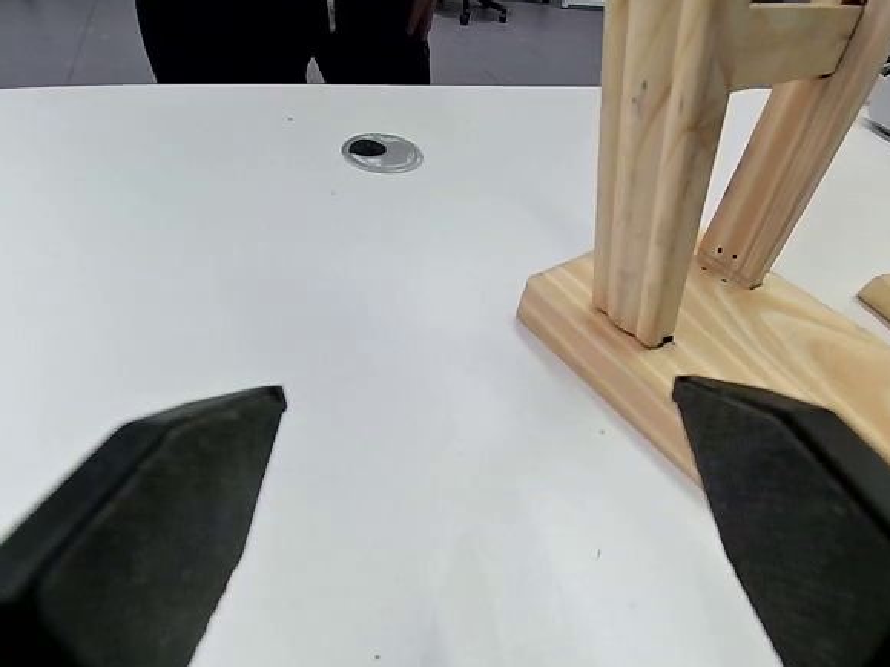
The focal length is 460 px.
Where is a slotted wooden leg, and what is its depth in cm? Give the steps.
Location: (809, 114)
Opposite edges: (769, 103), (841, 140)
Span in the image = √((841 − 769)² + (140 − 103)²) = 81 px
True span ≈ 4.0 cm
Depth = focal length × true span ÷ span in the image = 460 × 4.0 ÷ 81 = 22.7 cm
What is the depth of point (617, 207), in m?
0.20
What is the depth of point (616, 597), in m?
0.18
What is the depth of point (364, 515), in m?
0.19
